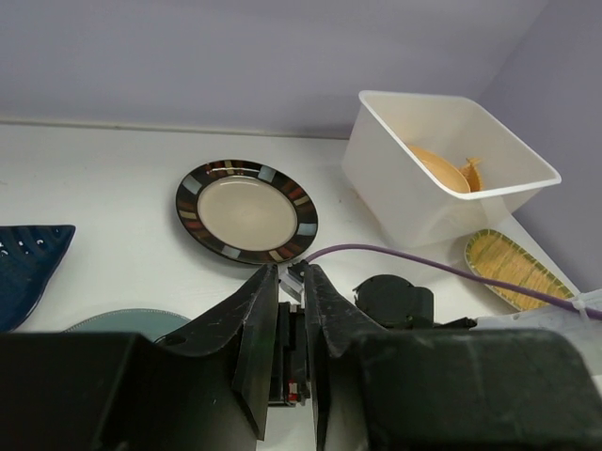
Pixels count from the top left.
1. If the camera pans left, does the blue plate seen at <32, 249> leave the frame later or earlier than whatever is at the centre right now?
later
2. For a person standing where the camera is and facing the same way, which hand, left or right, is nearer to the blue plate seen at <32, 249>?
left
